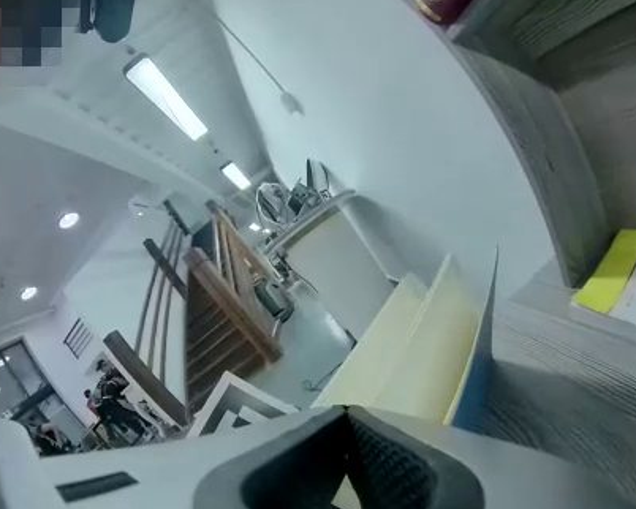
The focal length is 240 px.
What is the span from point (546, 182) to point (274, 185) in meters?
1.31

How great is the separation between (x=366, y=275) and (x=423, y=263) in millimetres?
322

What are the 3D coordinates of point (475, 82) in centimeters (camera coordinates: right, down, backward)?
(15.9, -19.3, -20.1)

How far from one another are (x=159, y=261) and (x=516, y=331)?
15.537 feet

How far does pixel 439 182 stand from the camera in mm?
584

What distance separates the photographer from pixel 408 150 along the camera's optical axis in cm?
62.2

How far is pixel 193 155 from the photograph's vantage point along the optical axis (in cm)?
297.6

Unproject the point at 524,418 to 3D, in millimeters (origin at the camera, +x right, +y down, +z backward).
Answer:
(176, 137, -129)

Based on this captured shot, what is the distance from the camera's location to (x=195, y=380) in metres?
2.52

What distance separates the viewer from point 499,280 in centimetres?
56.0

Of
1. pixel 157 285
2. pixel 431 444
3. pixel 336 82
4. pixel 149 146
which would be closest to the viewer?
pixel 431 444

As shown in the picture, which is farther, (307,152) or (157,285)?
(157,285)

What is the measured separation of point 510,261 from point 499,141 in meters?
0.30

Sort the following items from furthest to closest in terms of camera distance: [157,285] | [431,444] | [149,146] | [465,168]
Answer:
[157,285] → [149,146] → [465,168] → [431,444]

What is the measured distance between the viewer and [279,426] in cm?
8.1

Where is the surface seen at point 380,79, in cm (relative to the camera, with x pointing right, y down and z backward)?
(14.0, -44.0, -52.7)

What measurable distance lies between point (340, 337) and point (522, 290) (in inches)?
60.61

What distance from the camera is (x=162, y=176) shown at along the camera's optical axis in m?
2.69

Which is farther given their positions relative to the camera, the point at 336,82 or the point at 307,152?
the point at 307,152

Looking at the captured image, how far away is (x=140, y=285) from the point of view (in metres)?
3.20

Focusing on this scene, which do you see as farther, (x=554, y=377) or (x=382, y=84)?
(x=382, y=84)

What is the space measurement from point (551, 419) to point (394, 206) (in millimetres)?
899

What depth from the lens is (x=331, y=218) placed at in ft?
2.91
